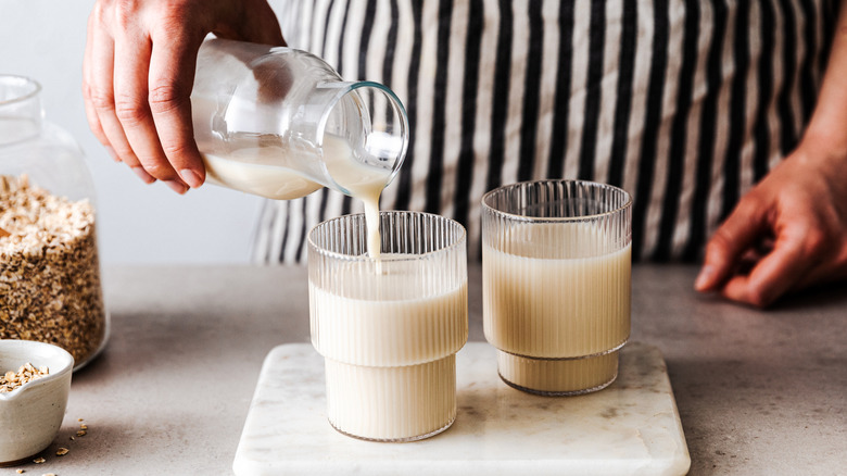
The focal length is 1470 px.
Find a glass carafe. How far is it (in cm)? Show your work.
Position in the image: (291, 122)
Edges: (191, 96), (404, 152)
Apparent span = √((404 - 191)² + (152 - 96)²) = 220 px
Real span ≈ 11.0 cm
Depth = focal length · real span / apparent span = 1470 · 11.0 / 220 = 73.5 cm
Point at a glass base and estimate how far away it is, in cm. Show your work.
Position in the image: (391, 399)
Edges: (327, 401), (455, 398)
Apparent span = √((455 - 327)² + (401 - 398)²) = 128 px
Real span ≈ 6.4 cm
Depth = focal length · real span / apparent span = 1470 · 6.4 / 128 = 73.5 cm
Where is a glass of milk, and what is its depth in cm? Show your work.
Position in the image: (389, 323)
Edges: (387, 212), (391, 440)
Apparent span = √((391 - 387)² + (440 - 212)²) = 228 px
Real span ≈ 11.2 cm
Depth = focal length · real span / apparent span = 1470 · 11.2 / 228 = 72.2 cm
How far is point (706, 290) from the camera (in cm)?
94.1
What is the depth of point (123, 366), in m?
0.845
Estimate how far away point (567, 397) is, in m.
0.780
